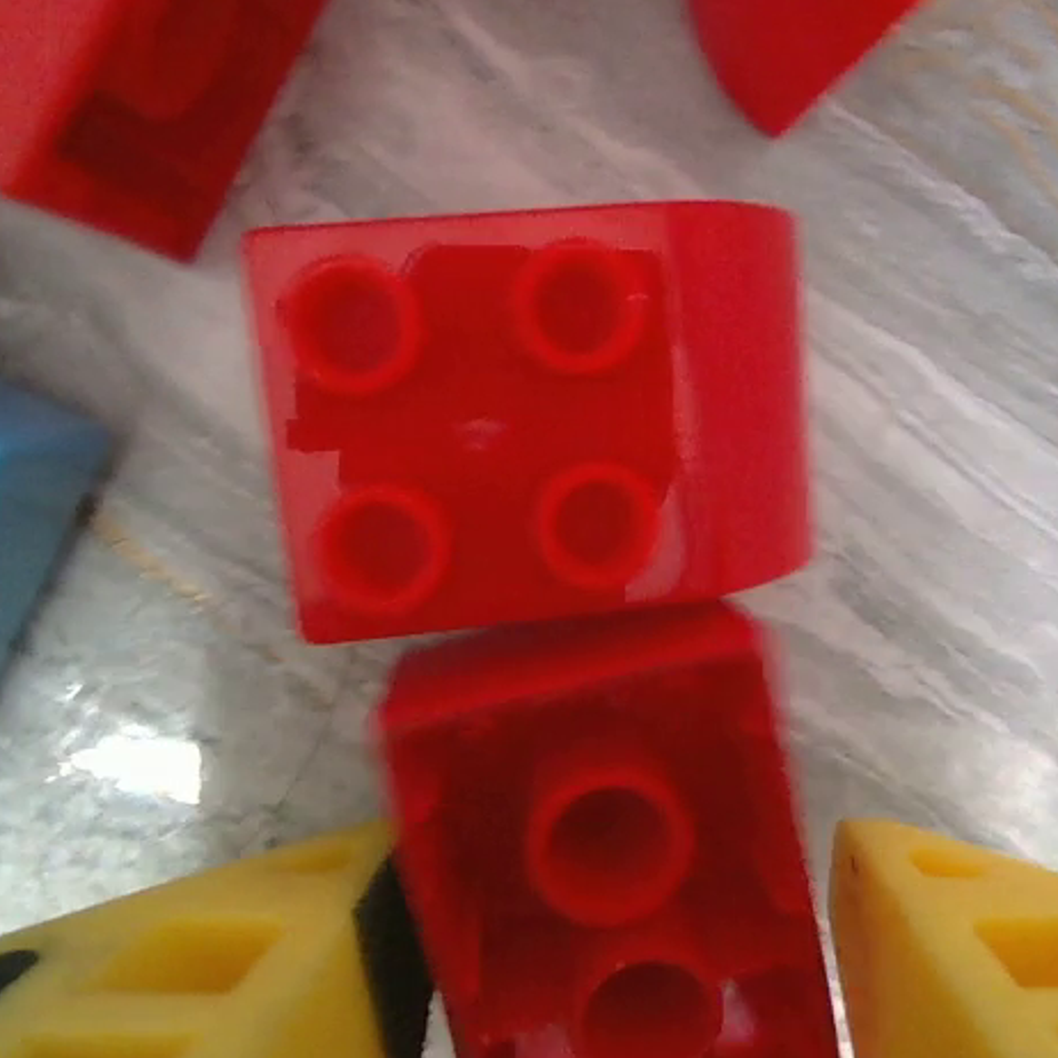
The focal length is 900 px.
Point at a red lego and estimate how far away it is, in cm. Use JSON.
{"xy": [539, 415], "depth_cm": 6.5}
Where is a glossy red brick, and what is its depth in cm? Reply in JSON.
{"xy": [99, 99], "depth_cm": 5.6}
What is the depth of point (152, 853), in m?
0.09
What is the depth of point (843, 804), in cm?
9.9
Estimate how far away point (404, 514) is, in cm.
6.4
